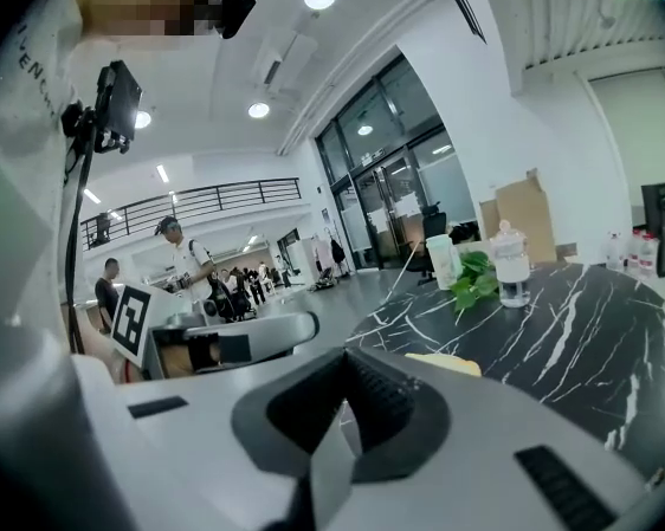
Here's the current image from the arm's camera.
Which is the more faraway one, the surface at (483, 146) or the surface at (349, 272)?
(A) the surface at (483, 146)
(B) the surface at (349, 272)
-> B
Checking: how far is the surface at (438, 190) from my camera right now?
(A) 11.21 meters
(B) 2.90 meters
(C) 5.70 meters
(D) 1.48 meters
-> B
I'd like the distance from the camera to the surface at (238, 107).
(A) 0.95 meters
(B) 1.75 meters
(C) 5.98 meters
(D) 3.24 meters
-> D
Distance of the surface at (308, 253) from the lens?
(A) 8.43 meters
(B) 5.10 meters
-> B
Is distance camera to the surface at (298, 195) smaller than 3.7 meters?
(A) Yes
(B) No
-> B
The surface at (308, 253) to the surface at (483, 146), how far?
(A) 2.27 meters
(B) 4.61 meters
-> B
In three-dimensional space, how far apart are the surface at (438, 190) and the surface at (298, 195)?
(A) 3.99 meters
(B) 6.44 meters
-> A
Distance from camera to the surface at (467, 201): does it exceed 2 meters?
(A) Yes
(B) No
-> A
